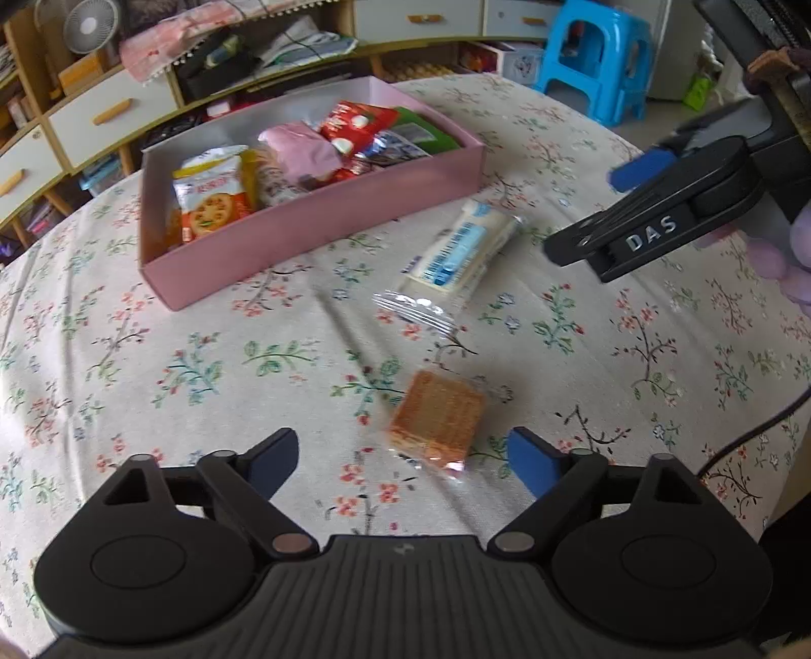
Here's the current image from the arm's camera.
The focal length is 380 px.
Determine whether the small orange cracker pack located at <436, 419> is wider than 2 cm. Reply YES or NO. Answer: YES.
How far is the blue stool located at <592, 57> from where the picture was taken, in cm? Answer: 108.7
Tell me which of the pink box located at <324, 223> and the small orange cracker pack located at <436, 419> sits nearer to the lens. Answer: small orange cracker pack
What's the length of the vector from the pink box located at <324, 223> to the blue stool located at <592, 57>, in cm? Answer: 165.6
